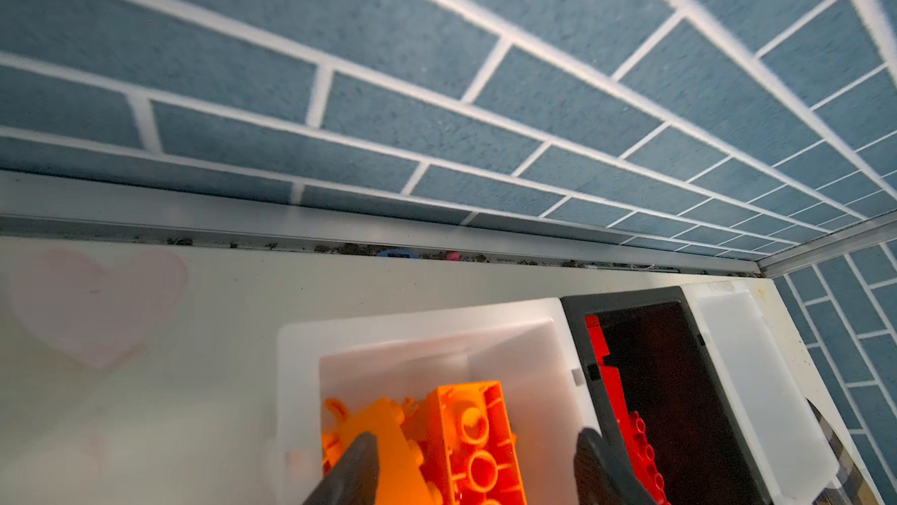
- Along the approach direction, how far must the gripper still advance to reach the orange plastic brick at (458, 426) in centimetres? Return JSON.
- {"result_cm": 3.3}
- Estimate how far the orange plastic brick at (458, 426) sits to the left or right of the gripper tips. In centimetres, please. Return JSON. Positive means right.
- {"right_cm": -0.8}
